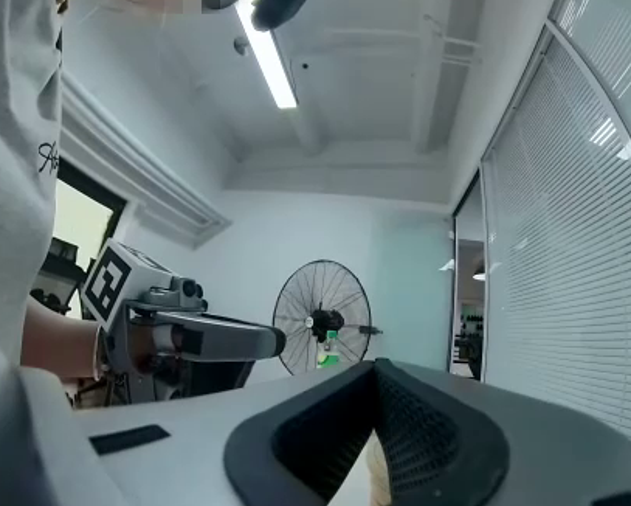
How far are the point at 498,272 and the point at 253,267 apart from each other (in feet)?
7.737

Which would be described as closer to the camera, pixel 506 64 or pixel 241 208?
pixel 506 64

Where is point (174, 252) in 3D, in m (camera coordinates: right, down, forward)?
(-1.727, -0.003, 2.803)

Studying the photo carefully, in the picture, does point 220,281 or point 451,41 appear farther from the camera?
point 220,281

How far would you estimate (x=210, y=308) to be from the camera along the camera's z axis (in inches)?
106.36

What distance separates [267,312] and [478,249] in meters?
2.236

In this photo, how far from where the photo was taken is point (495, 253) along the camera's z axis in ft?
3.691

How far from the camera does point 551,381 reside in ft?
1.627

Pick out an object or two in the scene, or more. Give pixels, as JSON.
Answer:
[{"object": "standing fan", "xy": [323, 317]}]

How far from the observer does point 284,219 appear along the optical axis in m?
2.761

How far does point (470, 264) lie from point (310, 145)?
237.5 centimetres

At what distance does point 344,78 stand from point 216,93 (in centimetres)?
155.8

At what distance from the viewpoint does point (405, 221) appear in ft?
7.645

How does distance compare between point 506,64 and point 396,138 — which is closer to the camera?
point 506,64

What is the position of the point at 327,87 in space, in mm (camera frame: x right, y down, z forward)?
(57, -1798, 2265)

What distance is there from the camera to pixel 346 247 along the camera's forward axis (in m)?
2.431

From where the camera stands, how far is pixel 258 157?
328.1 cm

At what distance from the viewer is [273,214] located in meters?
2.826
